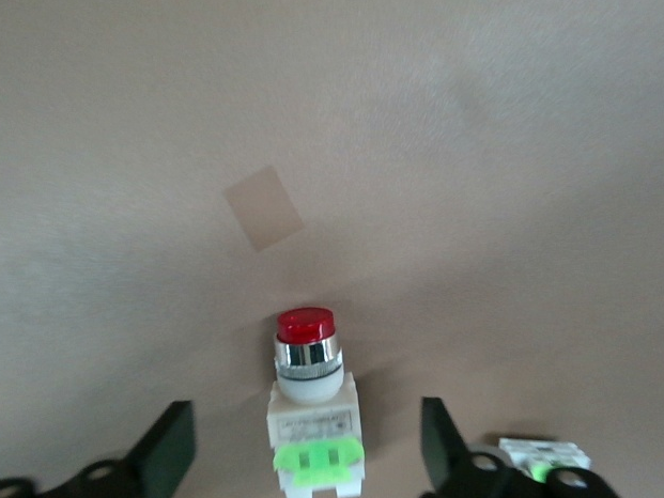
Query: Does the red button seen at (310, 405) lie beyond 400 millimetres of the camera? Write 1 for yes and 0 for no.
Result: 0
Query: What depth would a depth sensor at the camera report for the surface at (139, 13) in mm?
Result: ~160 millimetres
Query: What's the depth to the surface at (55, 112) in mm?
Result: ~164 millimetres
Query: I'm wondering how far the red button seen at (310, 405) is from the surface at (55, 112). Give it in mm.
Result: ~154 millimetres
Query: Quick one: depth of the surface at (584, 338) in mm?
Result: ~191 millimetres
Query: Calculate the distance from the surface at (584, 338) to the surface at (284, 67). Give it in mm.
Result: ~180 millimetres
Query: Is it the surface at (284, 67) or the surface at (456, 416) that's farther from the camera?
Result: The surface at (456, 416)
